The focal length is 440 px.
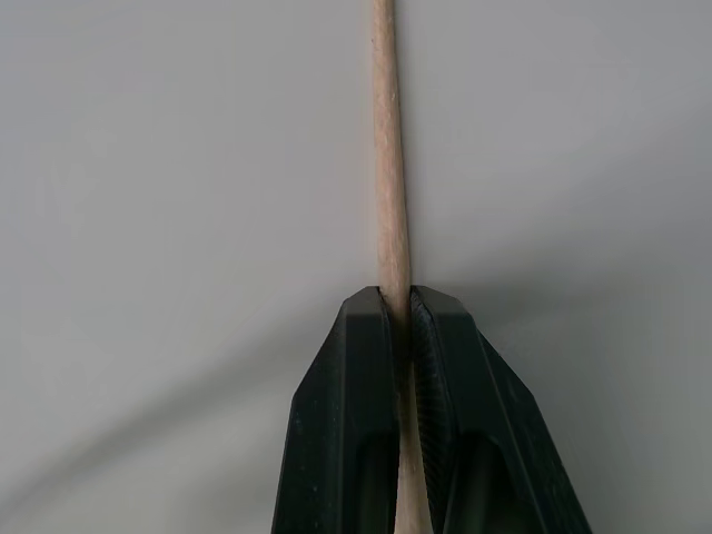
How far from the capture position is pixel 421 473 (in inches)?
3.31

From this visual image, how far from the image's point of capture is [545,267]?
10.3 cm

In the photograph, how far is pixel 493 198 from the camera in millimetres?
106

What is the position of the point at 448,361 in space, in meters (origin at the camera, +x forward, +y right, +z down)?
(0.067, 0.014, 0.014)

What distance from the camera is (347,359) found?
2.65 inches

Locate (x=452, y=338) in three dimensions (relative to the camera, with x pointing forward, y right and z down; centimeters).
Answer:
(7.1, 1.5, 1.1)

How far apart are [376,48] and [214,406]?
9.1cm

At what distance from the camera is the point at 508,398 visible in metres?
0.064

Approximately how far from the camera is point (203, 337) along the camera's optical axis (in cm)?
9.7

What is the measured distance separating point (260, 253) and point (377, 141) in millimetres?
37

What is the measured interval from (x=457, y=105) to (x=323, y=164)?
37 mm

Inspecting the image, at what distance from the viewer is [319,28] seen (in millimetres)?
110

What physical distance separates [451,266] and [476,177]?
23 millimetres

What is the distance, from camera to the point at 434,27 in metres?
0.112

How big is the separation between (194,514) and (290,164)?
0.079 m

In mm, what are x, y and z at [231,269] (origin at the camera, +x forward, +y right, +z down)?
(100, -28, 1)

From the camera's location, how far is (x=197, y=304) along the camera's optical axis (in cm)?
9.8

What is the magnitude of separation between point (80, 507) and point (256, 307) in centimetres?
5.4
